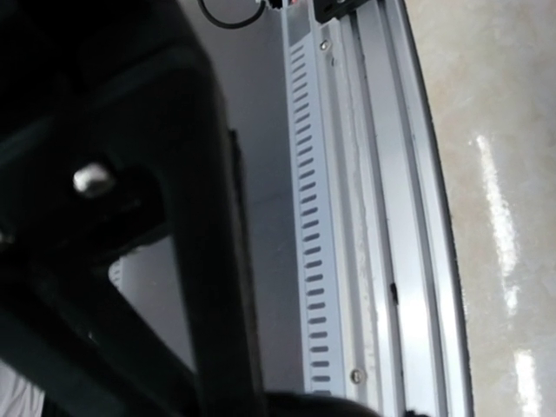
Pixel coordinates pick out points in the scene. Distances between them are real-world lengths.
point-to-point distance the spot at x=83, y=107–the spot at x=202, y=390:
5.4 centimetres.
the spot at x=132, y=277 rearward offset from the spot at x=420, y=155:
25.3 centimetres.
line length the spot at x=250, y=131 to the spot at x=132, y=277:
25.0 centimetres.
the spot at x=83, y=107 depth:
6.5 centimetres.
